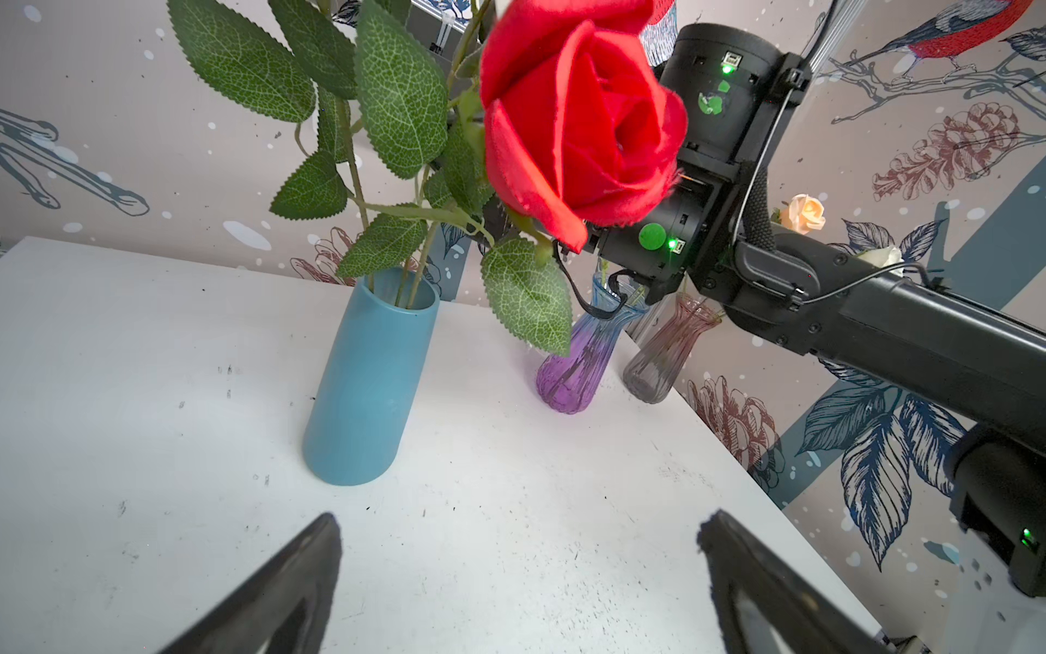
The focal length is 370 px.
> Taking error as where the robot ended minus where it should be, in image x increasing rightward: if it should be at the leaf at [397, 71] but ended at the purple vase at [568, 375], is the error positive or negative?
Positive.
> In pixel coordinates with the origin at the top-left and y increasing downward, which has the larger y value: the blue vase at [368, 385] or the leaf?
The blue vase.
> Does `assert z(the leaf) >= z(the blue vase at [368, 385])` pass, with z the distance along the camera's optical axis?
No.
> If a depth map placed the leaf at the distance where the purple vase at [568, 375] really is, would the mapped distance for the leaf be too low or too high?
Too high.
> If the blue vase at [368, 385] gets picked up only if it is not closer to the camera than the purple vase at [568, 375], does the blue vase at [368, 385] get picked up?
No.
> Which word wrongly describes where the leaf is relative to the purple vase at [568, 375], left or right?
Right.
